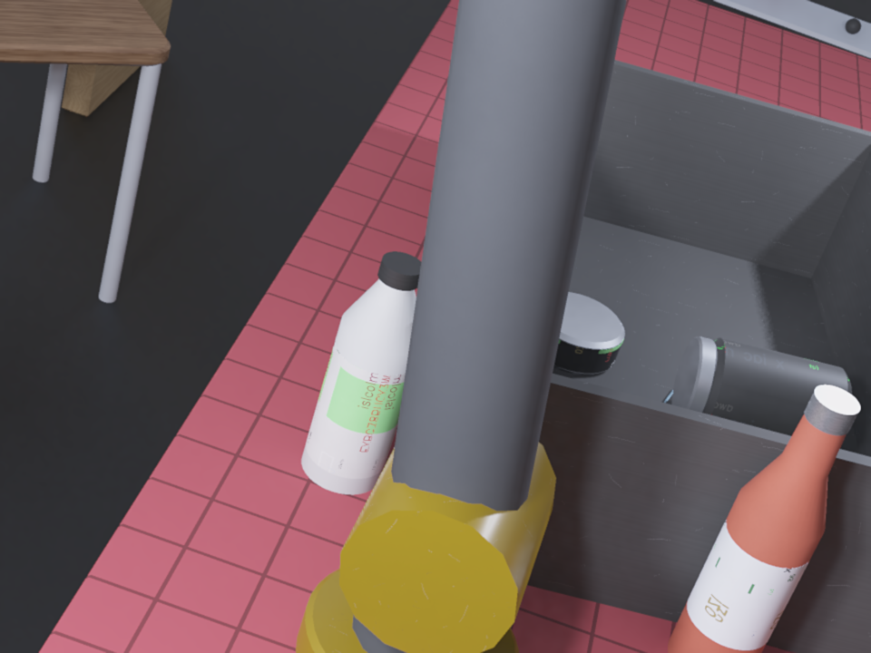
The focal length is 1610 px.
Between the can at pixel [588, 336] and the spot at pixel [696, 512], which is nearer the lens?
spot at pixel [696, 512]
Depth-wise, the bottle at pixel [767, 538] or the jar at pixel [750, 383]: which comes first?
bottle
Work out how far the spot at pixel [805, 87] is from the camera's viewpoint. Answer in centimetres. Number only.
215
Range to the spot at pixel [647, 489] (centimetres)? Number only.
110
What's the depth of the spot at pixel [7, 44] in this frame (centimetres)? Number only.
228
